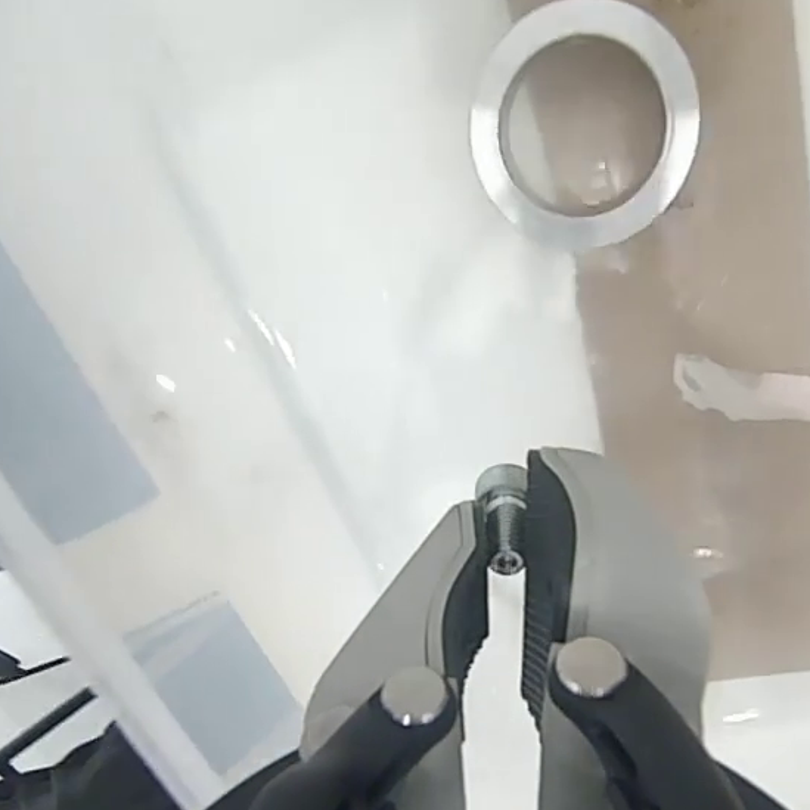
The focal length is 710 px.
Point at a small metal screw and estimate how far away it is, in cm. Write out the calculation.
Location: (505, 483)
Edges: (500, 465), (500, 574)
Span in pixels = 574 - 465 = 109 px
Physical span ≈ 2.0 cm
Depth = focal length * physical span / span in pixels = 710 * 2.0 / 109 = 13.0 cm
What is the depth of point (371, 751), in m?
0.080
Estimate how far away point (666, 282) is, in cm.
18.2
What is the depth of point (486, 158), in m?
0.168
